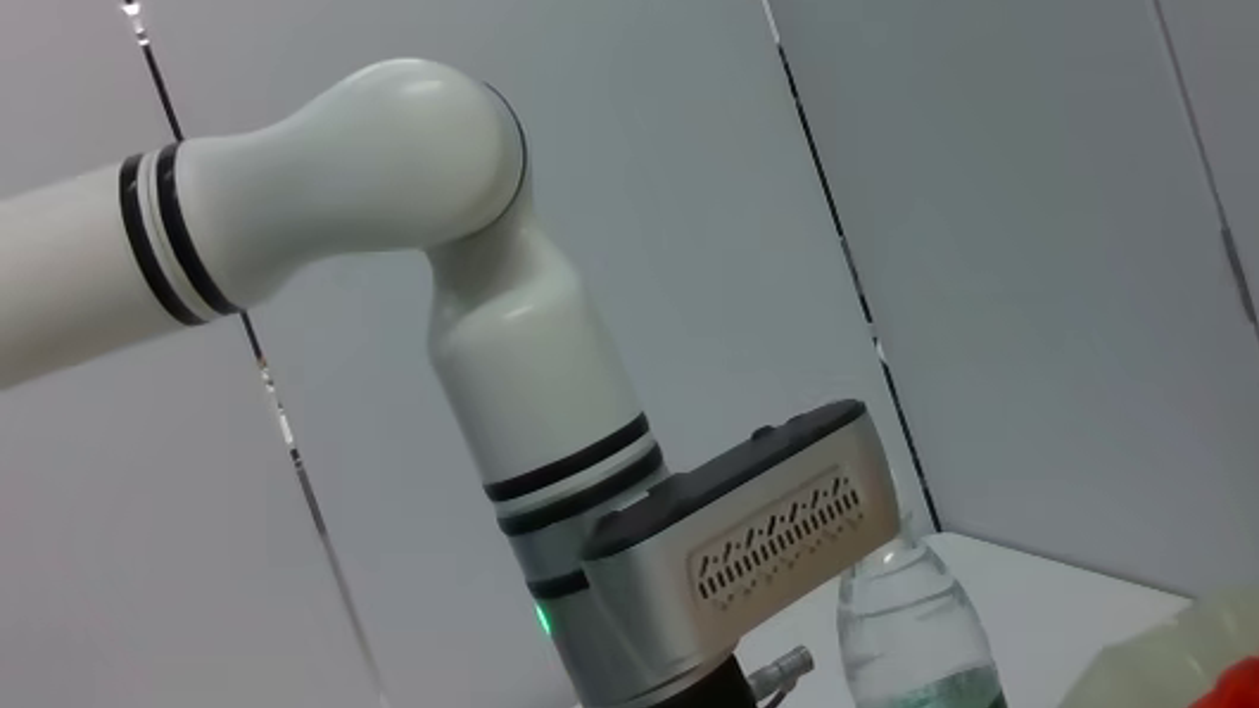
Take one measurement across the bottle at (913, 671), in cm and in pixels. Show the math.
Actual span ~ 6.0 cm
Opposite edges: (849, 691), (990, 649)
Span in pixels = sqrt((990 - 849)**2 + (691 - 649)**2) = 147 px
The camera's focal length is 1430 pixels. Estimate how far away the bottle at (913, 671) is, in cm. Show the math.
Depth = focal length * actual span / span in pixels = 1430 * 6.0 / 147 = 58.4 cm
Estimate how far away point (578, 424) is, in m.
0.464
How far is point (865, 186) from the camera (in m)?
1.005
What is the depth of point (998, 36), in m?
0.808
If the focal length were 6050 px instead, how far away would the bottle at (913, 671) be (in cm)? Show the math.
Depth = focal length * actual span / span in pixels = 6050 * 6.0 / 147 = 246.9 cm
